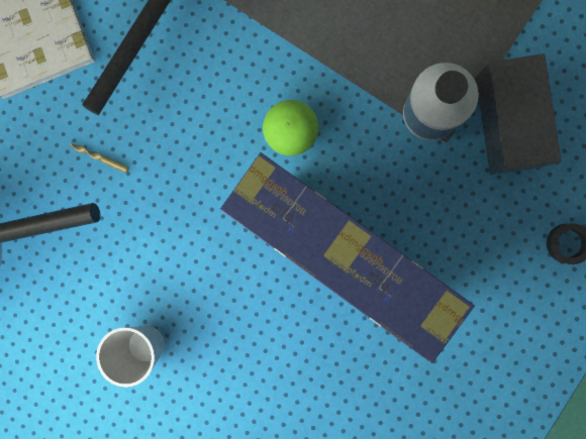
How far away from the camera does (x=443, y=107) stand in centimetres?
68.7

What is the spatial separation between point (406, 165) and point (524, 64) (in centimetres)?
17.5

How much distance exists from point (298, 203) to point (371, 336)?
0.346 meters

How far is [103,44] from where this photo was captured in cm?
85.8

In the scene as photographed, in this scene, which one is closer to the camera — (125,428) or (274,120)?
(274,120)

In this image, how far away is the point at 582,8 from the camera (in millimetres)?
813

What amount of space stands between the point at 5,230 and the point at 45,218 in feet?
0.172

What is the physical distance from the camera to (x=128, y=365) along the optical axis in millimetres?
823

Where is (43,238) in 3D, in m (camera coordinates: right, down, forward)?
(-0.312, 0.024, 0.863)

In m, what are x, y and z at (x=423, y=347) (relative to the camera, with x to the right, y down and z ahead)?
(0.100, 0.098, 0.527)

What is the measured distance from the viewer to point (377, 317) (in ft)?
1.738

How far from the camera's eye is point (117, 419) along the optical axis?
2.806 feet

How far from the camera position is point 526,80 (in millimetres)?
737

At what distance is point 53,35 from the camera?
847mm

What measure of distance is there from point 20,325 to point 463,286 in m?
0.549

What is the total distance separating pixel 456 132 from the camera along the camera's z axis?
82.4 centimetres

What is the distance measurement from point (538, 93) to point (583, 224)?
0.178m

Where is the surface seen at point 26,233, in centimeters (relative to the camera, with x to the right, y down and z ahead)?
(-29.2, 1.5, 75.4)

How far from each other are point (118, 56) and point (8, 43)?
167 mm
